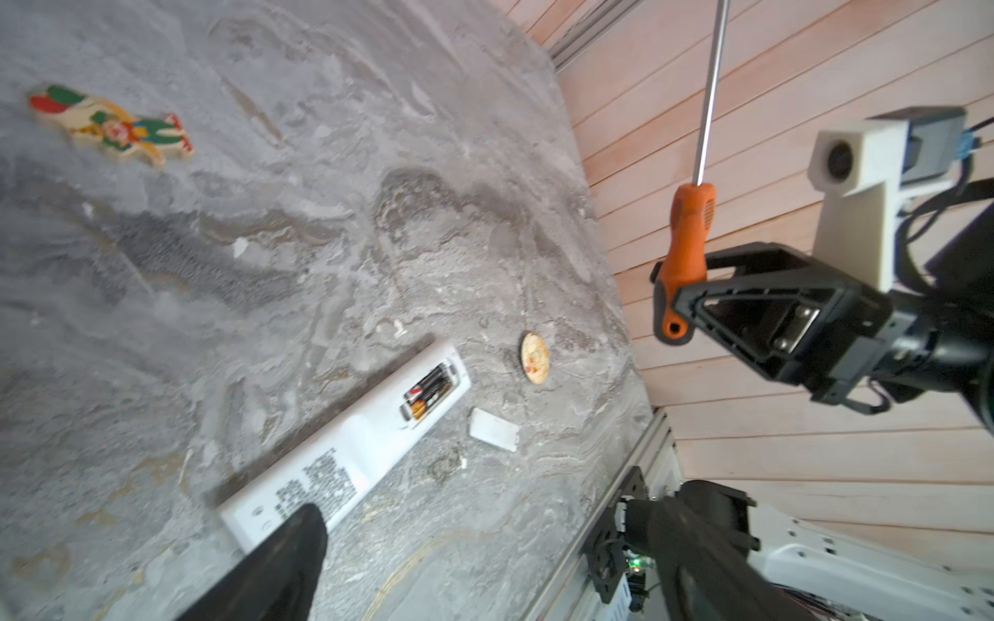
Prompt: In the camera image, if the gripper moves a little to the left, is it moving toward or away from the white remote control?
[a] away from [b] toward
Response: [b]

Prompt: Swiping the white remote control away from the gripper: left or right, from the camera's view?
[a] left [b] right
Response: [a]

